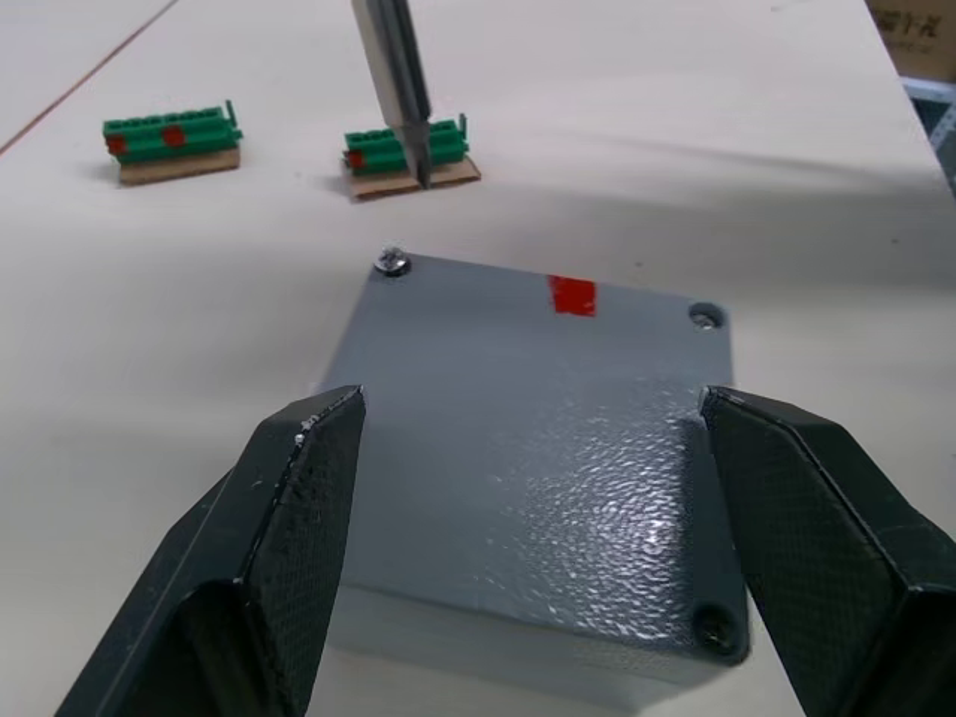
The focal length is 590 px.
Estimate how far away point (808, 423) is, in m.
0.07
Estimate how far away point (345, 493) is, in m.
0.08
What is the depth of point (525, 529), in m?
0.09
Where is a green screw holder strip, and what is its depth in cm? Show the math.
Position in the image: (206, 130)
Edges: (106, 145), (236, 123)
Span in the image = sqrt((236 - 106)**2 + (145 - 123)**2) = 132 px
Physical span ~ 4.7 cm
Depth = focal length * physical span / span in the image = 590 * 4.7 / 132 = 21.0 cm
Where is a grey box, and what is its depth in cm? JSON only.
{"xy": [539, 537], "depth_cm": 8.9}
